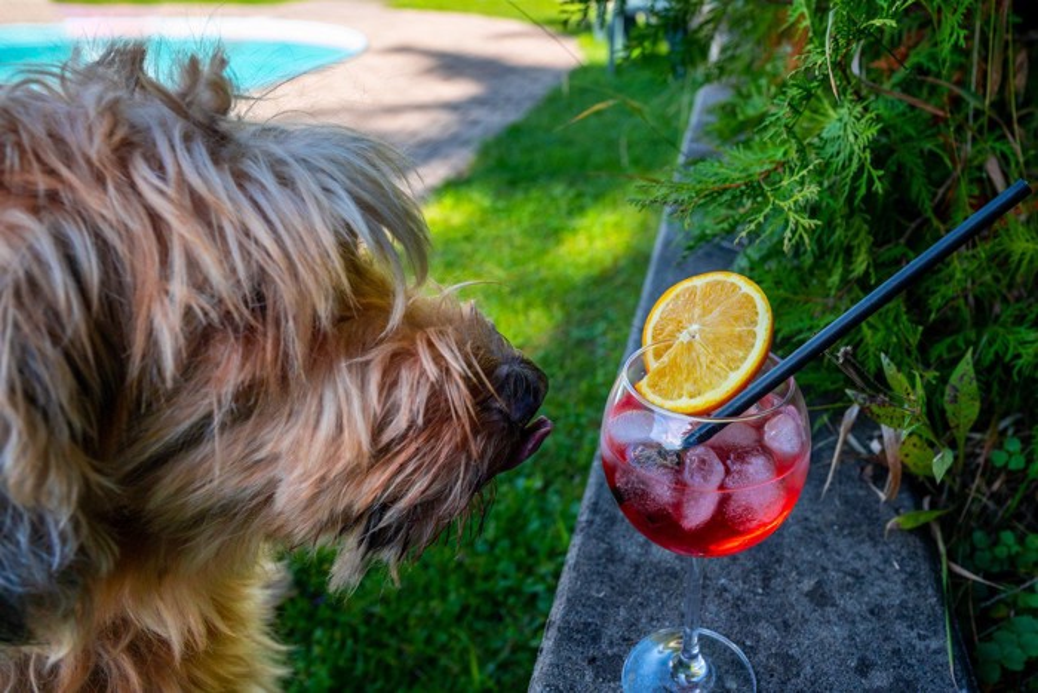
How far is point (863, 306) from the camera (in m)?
0.382
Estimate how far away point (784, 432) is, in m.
0.400
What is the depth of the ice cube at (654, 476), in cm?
40.4
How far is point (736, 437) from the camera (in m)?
0.397
